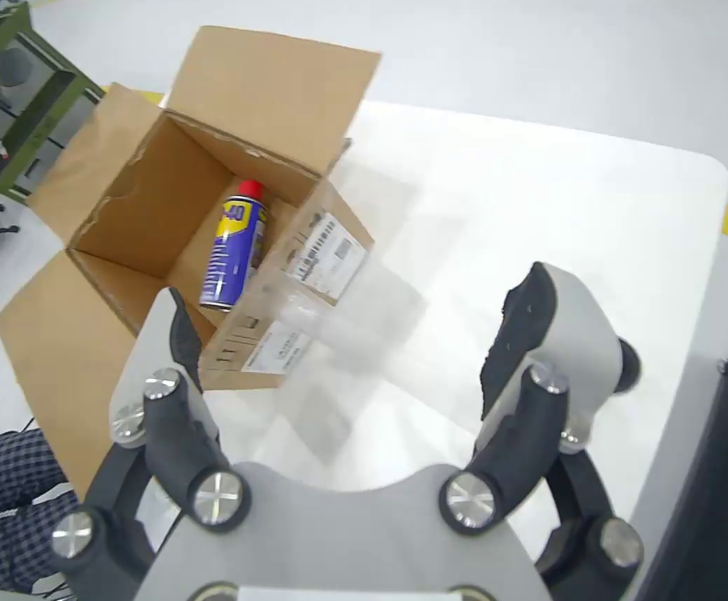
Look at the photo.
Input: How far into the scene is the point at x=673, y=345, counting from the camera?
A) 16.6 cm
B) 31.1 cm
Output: B) 31.1 cm
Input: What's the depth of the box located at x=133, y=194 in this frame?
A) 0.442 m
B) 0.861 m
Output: A) 0.442 m
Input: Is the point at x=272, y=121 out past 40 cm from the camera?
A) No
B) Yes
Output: A) No
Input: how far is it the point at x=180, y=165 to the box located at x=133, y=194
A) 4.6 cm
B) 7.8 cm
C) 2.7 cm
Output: B) 7.8 cm
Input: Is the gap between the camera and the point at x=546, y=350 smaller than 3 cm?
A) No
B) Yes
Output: A) No
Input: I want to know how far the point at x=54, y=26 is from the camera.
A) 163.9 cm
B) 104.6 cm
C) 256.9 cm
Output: C) 256.9 cm
